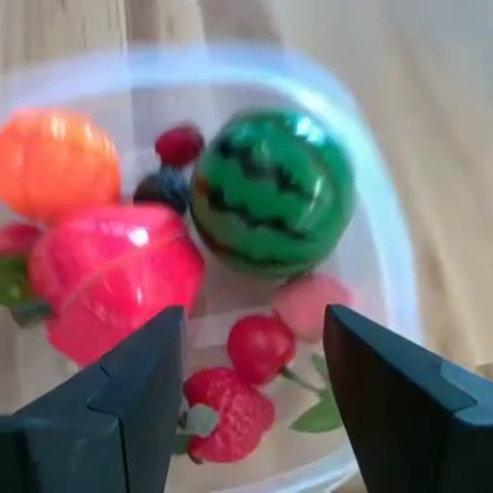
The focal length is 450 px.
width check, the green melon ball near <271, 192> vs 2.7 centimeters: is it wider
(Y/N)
Y

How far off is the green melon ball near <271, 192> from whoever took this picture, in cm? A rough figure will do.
14 centimeters

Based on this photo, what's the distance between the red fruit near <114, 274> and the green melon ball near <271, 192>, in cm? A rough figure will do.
6 centimeters

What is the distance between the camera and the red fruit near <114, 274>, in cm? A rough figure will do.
14 centimeters

